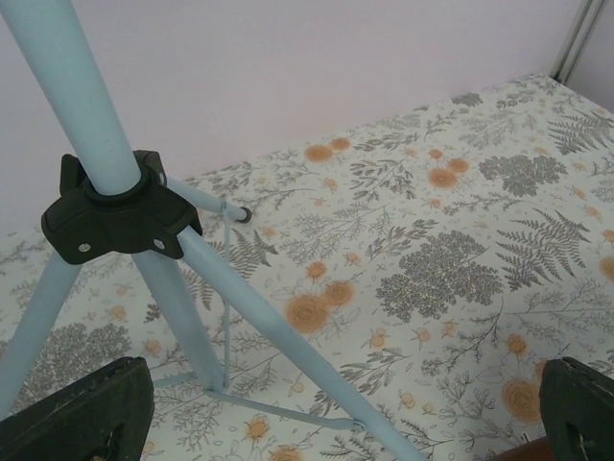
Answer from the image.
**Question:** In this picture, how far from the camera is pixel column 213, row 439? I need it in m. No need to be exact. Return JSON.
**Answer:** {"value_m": 0.35}

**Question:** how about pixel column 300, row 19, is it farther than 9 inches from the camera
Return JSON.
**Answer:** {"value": true}

